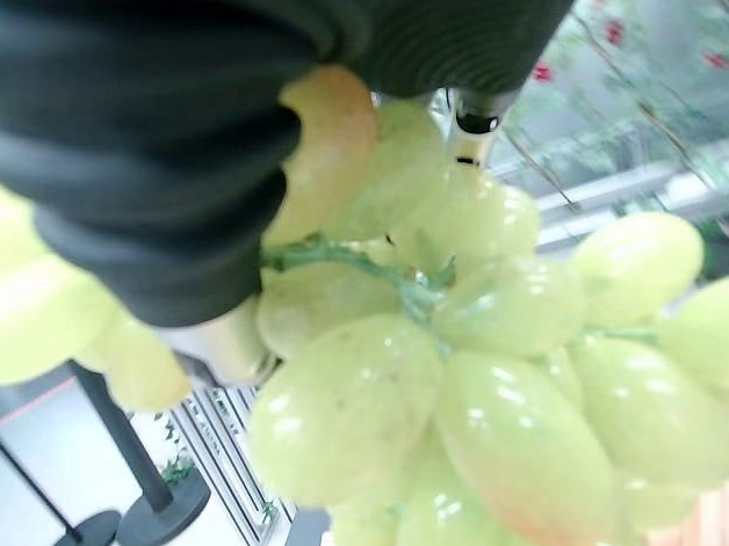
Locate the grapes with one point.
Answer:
[457,379]

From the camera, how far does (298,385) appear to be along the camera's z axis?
70mm

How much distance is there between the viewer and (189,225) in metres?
0.052

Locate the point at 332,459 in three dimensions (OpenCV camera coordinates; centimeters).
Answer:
(-0.6, 3.4, 6.6)

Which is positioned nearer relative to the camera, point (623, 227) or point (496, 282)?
point (496, 282)

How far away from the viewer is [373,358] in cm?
6.9

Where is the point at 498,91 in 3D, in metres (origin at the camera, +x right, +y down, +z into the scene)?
(0.031, -0.043, 0.091)

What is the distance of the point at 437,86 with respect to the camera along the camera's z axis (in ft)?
0.279

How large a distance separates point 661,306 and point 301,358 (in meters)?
0.091

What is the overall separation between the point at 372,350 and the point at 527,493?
39mm

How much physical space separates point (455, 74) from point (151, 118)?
0.063 metres

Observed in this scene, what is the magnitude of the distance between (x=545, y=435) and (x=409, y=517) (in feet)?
0.124

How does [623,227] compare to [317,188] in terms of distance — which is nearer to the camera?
[317,188]

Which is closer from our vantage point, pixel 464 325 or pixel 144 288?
pixel 144 288

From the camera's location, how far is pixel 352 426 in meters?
0.066

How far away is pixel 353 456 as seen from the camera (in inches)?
2.63

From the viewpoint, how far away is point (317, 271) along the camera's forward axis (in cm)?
8.1

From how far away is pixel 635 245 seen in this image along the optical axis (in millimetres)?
99
